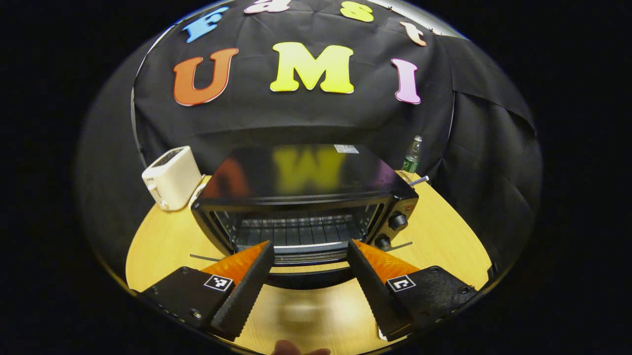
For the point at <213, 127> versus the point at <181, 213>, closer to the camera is the point at <181, 213>.
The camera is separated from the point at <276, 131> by 55.2 cm.
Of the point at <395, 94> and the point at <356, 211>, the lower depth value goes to the point at <356, 211>.
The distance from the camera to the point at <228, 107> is 46.3 cm.
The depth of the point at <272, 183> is 18.6 cm.
